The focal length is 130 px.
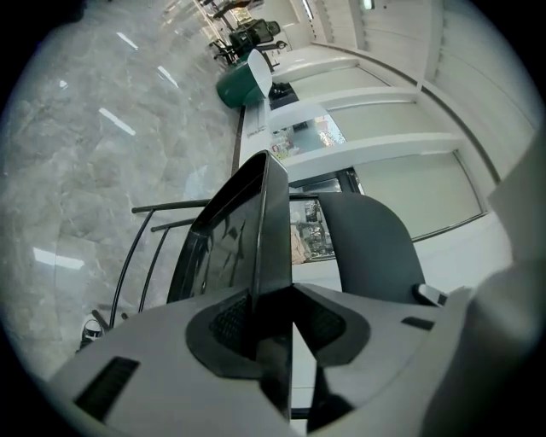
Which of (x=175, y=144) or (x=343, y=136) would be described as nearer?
(x=175, y=144)

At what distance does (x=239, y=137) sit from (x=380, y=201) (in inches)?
65.91

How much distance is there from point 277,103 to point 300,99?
1.520ft

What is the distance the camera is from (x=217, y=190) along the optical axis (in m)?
1.061

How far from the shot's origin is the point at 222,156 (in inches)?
46.47

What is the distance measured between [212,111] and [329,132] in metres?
1.480

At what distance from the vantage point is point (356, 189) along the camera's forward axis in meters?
1.018

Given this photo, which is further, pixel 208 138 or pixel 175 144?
pixel 208 138

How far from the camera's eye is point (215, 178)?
104.9 centimetres

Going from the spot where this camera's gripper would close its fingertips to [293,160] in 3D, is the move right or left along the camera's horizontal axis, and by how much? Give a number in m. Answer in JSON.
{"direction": "right", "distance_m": 0.150}

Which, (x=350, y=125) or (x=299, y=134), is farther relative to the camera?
(x=299, y=134)

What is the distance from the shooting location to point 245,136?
1.412 m

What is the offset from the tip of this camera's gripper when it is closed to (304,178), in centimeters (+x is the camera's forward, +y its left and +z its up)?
(109.7, -28.4, 44.2)

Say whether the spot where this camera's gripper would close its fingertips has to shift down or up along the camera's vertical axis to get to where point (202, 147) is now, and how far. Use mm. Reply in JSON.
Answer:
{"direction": "up", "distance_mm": 665}

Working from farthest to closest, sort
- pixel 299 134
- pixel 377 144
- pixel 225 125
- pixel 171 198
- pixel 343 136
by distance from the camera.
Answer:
1. pixel 299 134
2. pixel 225 125
3. pixel 343 136
4. pixel 377 144
5. pixel 171 198

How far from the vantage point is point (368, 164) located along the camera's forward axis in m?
0.970

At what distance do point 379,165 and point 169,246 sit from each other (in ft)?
5.544

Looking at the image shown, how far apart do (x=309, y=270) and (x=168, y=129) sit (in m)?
1.333

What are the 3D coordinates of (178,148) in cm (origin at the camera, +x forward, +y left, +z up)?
(71.3, 67.3, 48.9)

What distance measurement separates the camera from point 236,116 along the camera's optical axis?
1.585 meters

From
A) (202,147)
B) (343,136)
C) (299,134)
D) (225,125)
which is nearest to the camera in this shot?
(202,147)

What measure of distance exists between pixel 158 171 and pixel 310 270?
3.569 feet

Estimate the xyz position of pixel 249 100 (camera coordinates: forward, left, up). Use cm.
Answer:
(138.2, 34.9, 162.7)

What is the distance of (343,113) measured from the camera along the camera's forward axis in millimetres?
1171

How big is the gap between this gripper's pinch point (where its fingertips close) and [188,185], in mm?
940

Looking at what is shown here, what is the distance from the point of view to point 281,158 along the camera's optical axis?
4.072 ft

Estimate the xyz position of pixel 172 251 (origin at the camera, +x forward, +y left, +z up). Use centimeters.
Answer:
(60.7, 57.9, -18.6)
